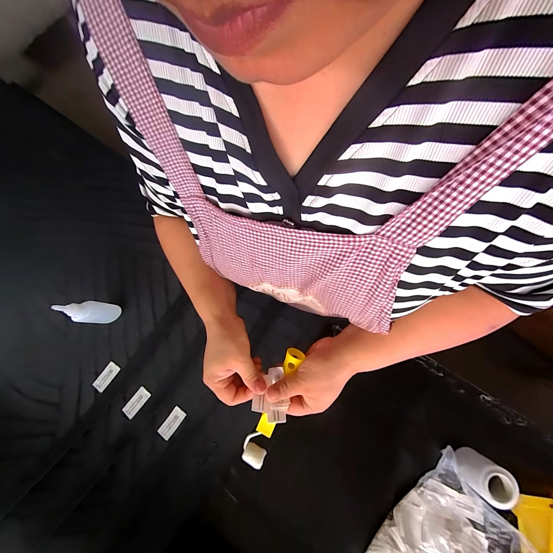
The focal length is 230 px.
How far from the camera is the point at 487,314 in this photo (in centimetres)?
26.6

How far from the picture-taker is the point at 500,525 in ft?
1.10

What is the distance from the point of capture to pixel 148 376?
0.45m

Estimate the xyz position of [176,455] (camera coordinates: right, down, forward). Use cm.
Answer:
(-17.2, 30.8, 40.2)

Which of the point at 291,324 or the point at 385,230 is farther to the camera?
the point at 291,324

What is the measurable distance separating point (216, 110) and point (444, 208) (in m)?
0.18

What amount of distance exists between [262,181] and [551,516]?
0.62 metres

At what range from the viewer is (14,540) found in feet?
1.16

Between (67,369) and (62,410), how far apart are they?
0.07 metres

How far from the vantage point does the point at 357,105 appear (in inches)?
5.64

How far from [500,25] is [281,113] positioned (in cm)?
11.5

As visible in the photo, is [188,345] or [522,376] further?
[522,376]

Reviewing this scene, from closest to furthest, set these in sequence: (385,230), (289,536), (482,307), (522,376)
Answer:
(385,230) < (482,307) < (289,536) < (522,376)

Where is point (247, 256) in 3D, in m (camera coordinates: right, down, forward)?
(-0.034, -0.023, 0.273)

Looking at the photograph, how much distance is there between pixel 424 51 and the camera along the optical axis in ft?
0.39

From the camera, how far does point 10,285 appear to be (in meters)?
0.80

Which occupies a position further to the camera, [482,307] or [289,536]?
[289,536]

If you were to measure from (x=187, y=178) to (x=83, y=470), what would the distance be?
1.691 ft

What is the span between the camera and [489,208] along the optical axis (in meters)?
0.15

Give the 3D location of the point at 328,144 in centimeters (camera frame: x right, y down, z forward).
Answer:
(3.6, -9.2, 16.3)

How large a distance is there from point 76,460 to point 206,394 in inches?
9.19

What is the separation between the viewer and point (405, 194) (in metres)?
0.16

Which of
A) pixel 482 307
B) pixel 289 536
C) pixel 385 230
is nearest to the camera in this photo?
pixel 385 230
